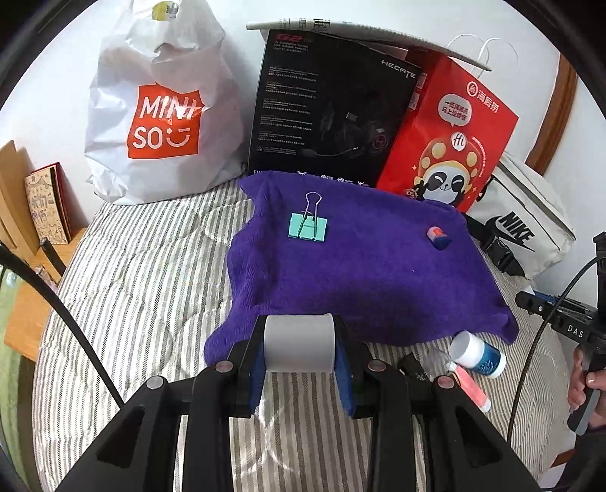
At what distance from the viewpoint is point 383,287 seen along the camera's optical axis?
244 millimetres

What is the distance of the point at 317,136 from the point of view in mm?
289

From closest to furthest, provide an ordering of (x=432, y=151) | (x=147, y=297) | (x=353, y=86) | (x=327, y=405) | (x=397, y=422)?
(x=397, y=422) < (x=327, y=405) < (x=147, y=297) < (x=353, y=86) < (x=432, y=151)

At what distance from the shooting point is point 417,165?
31.1 cm

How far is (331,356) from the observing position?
0.09 metres

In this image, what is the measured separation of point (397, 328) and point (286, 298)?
0.12m

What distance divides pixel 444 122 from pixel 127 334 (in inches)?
18.75

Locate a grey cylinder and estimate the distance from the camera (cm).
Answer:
(299, 346), 9.3 cm

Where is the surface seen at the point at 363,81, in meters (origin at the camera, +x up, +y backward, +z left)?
(0.237, -0.226, -0.085)

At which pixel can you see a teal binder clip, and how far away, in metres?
[308, 226], 0.263 metres

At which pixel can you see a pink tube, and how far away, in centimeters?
(470, 389), 16.9 centimeters

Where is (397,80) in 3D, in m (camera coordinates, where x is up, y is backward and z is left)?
(0.247, -0.222, -0.133)

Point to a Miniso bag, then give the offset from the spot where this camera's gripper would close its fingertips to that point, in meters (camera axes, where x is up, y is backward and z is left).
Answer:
(163,109), offset (0.190, -0.037, 0.137)

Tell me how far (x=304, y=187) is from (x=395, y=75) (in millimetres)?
211

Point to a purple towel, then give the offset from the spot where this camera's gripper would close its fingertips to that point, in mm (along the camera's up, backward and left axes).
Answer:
(363,265), offset (32, -129, -74)

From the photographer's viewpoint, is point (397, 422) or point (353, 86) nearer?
point (397, 422)

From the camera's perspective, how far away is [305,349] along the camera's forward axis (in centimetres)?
9.2

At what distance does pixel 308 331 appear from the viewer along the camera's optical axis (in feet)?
0.32

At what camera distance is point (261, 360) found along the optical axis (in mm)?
89

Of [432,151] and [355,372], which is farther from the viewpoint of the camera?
[432,151]

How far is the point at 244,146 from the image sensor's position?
0.30 m

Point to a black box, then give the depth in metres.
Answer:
(334, 109), 0.258 metres

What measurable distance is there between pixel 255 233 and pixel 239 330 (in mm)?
95
